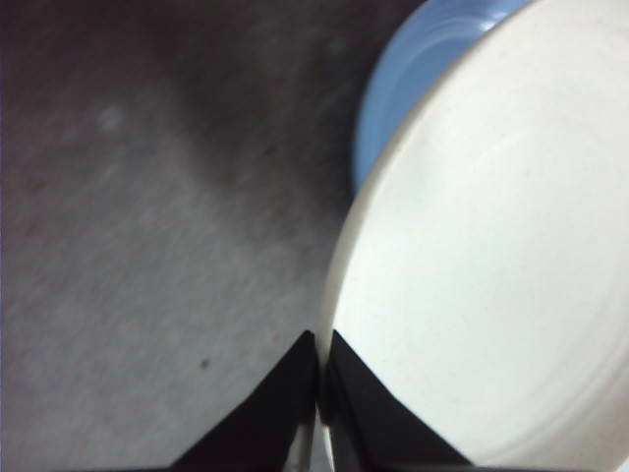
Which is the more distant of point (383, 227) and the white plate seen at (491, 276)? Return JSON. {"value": "white plate seen at (491, 276)"}
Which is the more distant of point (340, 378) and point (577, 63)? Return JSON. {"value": "point (577, 63)"}
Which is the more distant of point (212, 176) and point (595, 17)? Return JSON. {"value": "point (212, 176)"}
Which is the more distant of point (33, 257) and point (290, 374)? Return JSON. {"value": "point (33, 257)"}
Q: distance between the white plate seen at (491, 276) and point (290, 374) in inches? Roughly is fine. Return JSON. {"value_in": 3}
